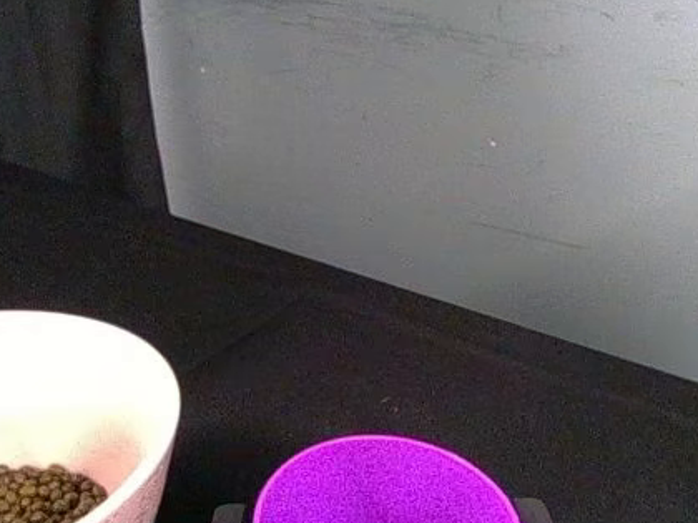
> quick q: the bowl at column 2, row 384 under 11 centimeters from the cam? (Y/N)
N
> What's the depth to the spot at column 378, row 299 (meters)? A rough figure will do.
0.43 meters
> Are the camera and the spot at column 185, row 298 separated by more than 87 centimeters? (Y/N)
N
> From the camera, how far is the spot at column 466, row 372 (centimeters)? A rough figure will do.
36 centimeters
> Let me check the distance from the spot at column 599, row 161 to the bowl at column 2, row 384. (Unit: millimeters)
571 millimeters
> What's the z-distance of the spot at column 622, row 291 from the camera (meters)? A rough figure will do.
0.68 meters
